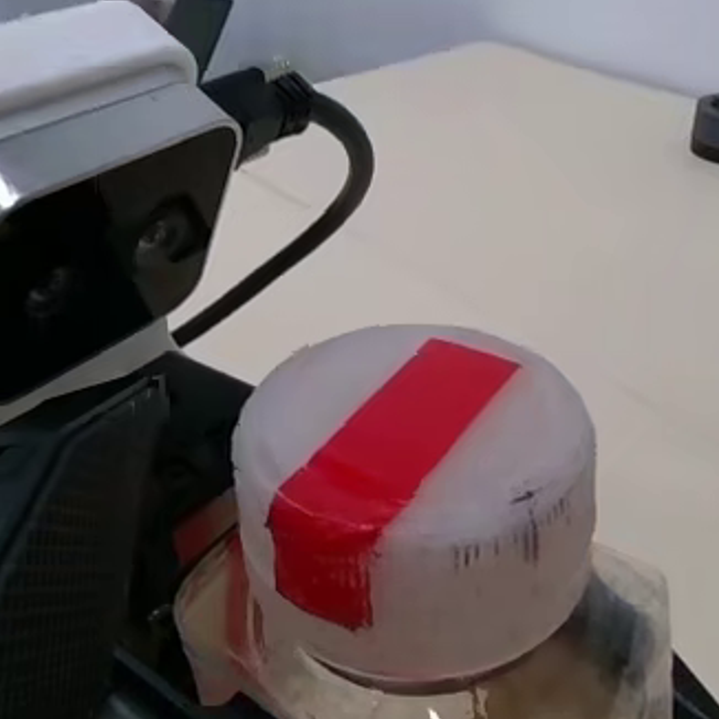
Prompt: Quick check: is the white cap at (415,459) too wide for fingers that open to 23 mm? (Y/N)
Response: Y

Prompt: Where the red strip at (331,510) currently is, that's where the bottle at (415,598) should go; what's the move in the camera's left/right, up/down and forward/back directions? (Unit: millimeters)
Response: 8 mm left, 8 mm up, 2 mm forward

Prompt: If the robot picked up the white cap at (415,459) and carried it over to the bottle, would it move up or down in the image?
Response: down

